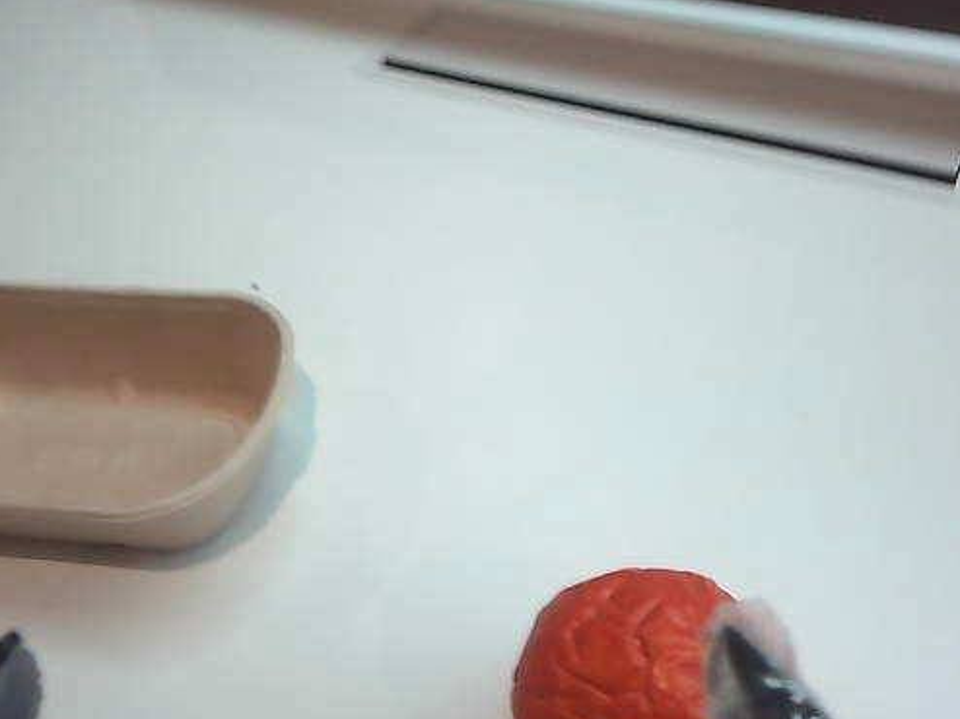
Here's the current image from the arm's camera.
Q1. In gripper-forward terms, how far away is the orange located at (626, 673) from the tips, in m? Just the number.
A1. 0.077

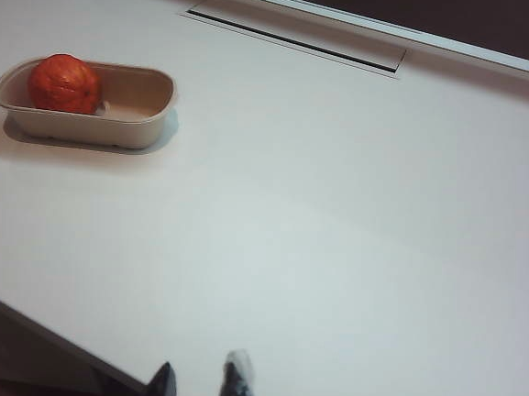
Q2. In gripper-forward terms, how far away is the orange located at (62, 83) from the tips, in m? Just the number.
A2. 0.369

